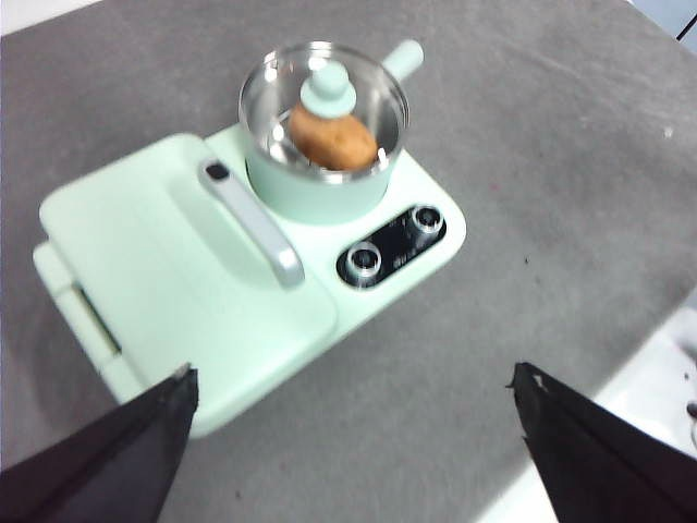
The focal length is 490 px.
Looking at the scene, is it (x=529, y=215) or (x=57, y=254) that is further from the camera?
(x=529, y=215)

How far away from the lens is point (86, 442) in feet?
0.284

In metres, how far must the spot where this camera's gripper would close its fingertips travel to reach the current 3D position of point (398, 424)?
0.387

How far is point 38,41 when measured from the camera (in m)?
0.626

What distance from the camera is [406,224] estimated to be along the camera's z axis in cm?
51.2

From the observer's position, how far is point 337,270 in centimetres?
48.5

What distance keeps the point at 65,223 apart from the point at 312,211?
21.5 cm

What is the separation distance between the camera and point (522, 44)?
2.455ft

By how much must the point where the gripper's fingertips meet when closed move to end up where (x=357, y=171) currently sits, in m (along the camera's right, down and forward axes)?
(0.000, -0.109, 0.310)

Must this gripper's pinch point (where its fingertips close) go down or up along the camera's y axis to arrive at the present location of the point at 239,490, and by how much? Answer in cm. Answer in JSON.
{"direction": "down", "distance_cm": 17.4}

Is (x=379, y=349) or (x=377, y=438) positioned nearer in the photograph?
(x=377, y=438)

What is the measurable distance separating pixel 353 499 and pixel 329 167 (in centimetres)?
30.8

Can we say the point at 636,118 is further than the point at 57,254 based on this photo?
Yes

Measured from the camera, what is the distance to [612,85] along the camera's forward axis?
0.735m

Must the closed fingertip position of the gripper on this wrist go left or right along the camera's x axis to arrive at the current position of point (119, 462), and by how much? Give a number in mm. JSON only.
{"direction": "left", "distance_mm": 44}

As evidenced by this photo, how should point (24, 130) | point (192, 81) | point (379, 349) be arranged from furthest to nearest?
point (192, 81), point (24, 130), point (379, 349)

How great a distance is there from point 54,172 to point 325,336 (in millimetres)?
368

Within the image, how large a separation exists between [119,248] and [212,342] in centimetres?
11.9

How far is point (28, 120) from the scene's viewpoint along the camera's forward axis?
0.575 metres

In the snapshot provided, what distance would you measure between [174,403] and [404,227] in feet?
1.382

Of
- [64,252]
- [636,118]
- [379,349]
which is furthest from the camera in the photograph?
[636,118]

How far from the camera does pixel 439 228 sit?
0.503 meters

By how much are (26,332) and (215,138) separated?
0.263 m

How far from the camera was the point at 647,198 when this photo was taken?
0.650m

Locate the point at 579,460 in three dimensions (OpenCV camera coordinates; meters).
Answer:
(0.041, 0.037, 0.092)

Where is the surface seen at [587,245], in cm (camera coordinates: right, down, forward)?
(28.2, -2.0, 60.7)

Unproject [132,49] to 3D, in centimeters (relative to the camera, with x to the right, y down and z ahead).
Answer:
(-28.9, -27.4, 64.1)
